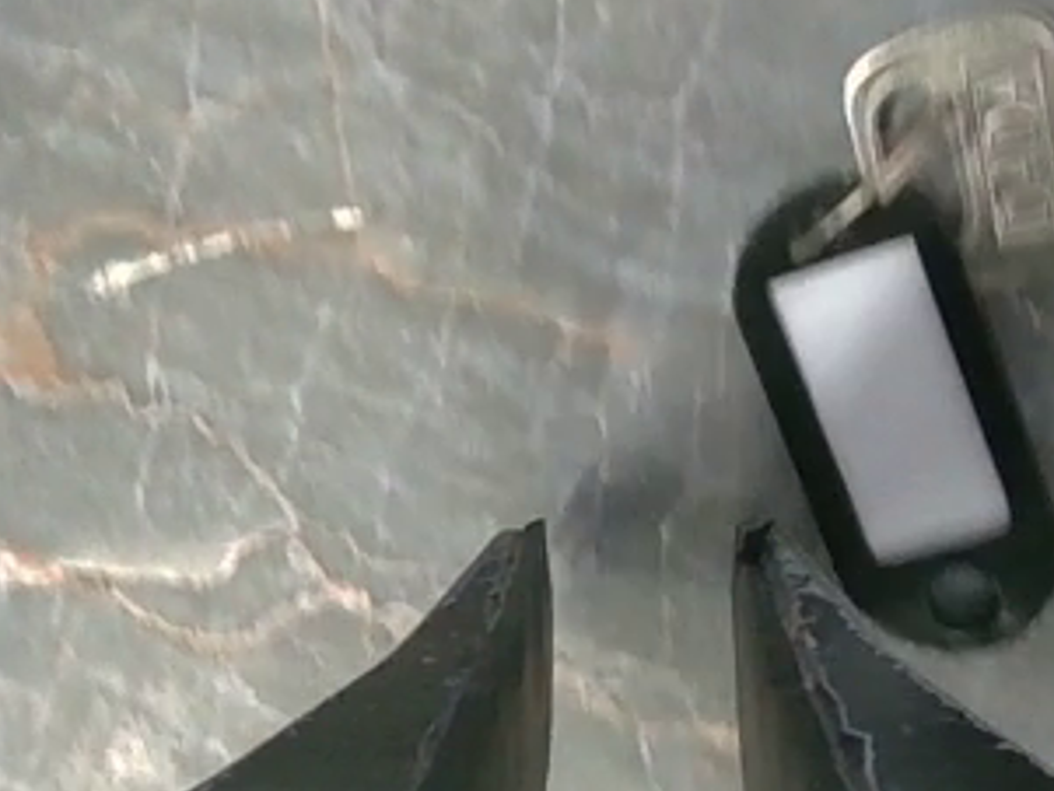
> If the toothed silver key located at (1010, 120) were shoved to the left across the picture, would it head toward the middle or the edge?
the middle
> If I pad the canvas so the black tag located at (866, 330) ends up centred, which side needs the extra padding, left or right?
right
